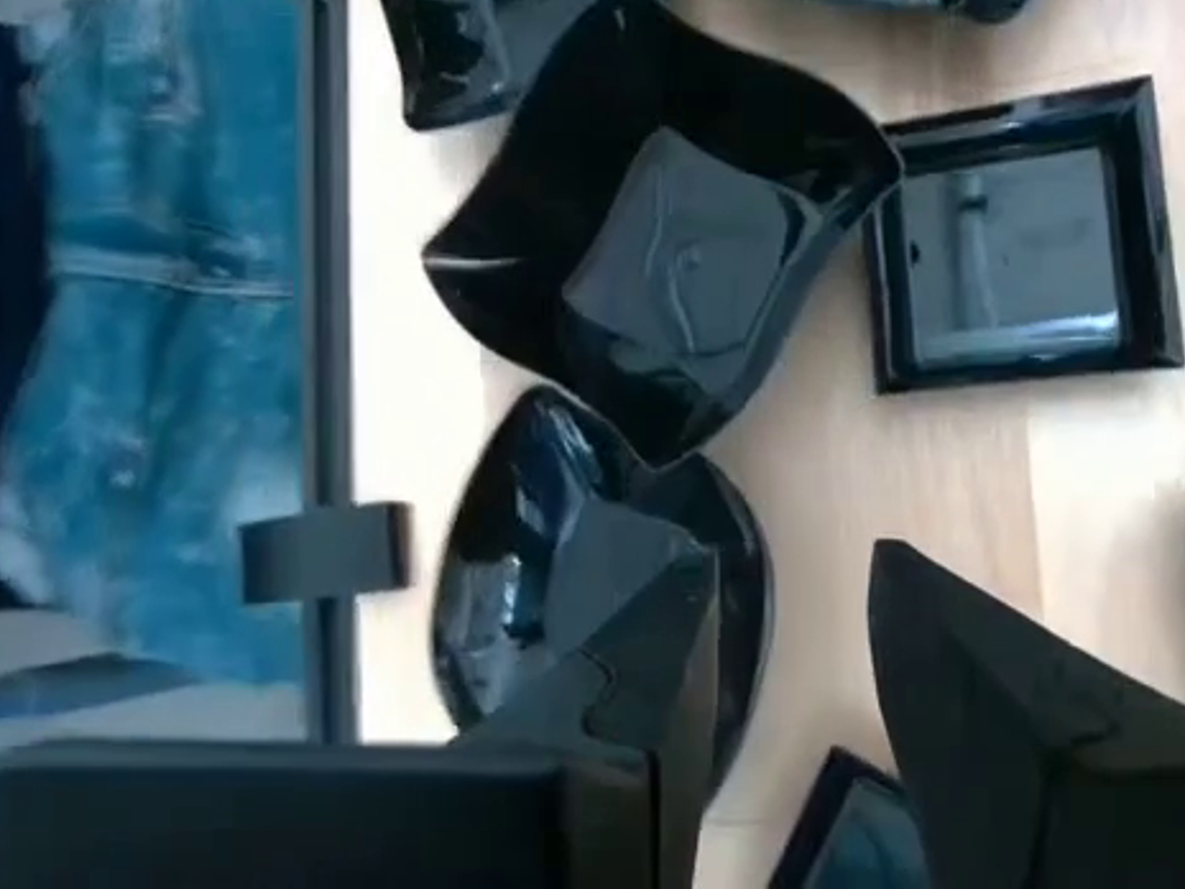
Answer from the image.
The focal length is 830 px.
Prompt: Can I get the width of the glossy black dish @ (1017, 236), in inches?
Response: Approx. 2.5 in.

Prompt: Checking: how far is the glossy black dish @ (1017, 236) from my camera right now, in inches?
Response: Approx. 7.5 in.

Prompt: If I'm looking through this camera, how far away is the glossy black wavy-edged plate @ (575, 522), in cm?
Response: Approx. 21.1 cm.

